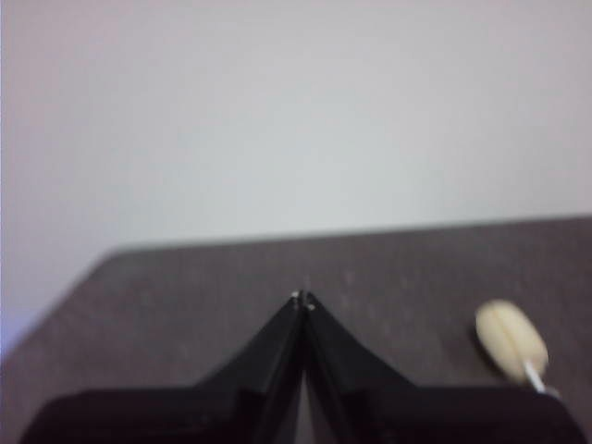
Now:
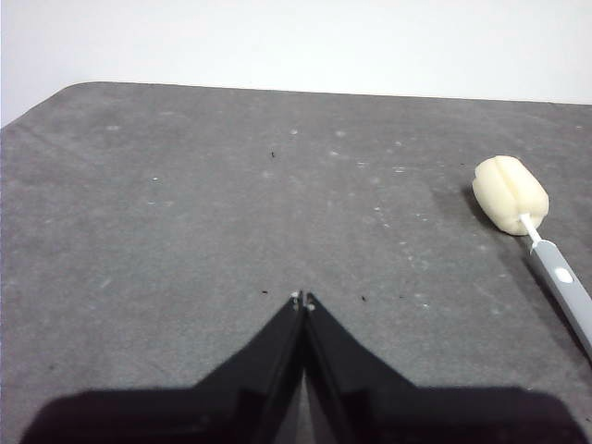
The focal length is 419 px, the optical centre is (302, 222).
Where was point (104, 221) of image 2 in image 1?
hidden
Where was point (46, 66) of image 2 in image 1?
[87, 236]
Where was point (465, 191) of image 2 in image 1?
[470, 332]
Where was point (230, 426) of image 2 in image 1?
on the gripper
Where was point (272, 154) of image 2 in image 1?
hidden
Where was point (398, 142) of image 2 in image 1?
[405, 284]
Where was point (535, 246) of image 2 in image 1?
hidden
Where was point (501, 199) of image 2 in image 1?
[503, 349]
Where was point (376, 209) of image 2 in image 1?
hidden
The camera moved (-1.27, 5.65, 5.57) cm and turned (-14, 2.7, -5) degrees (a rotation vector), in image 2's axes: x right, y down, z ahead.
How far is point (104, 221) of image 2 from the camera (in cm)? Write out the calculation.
Match in image 1: hidden, so can't triangulate
Depth by eye ≈ 36.2 cm
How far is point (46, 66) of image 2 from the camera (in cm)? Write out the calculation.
Match in image 1: (87, 236)
Lens distortion: small
Without the rotation = (87, 236) rotated by (14, -2.7, 5) degrees = (59, 110)
Disparity in y = 110 − 66 = 44 px
Pixels from centre = 110 − 222 = -112 px
Depth = (focal length × move down − pixels from centre × move ahead) / disparity = (419 × 5.65 − (-112) × 5.57) / 44 = (2367.35 − (-623.84)) / 44 = 2991.19 / 44 = 68.0 cm
